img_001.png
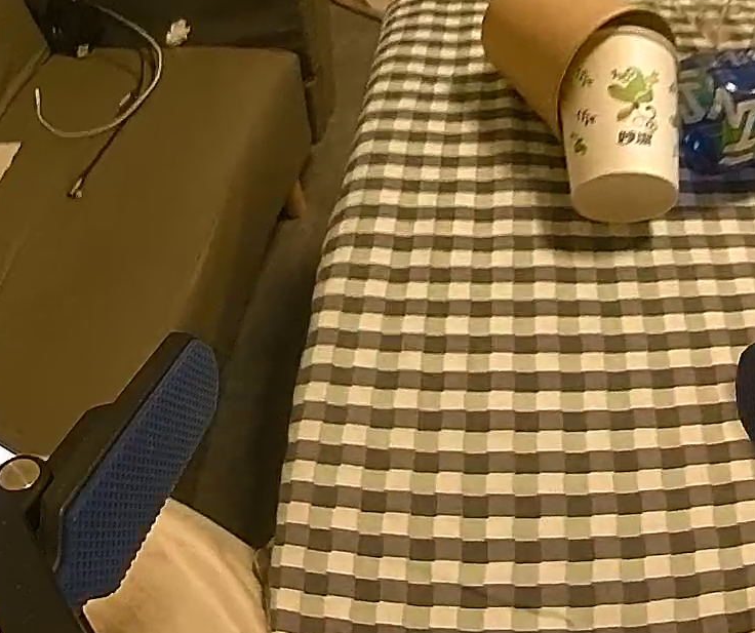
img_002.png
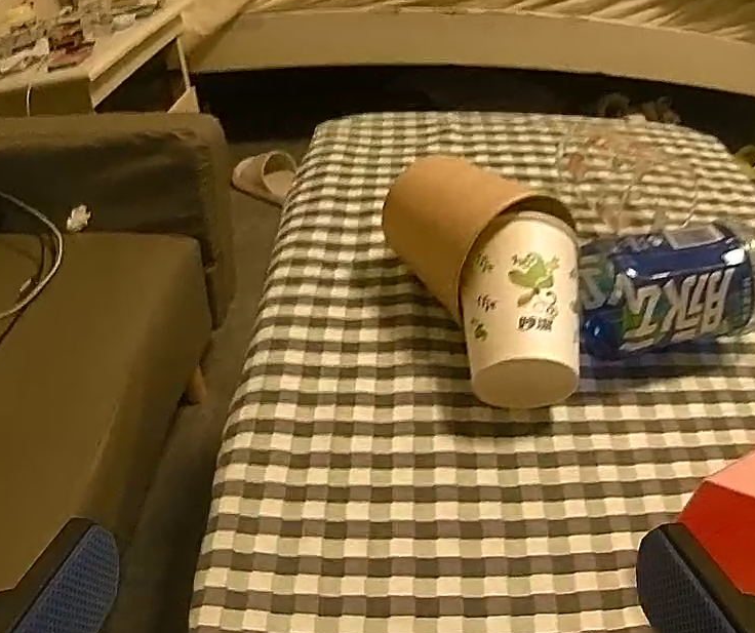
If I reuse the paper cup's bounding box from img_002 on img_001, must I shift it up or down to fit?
up
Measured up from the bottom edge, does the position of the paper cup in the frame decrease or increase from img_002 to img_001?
increase
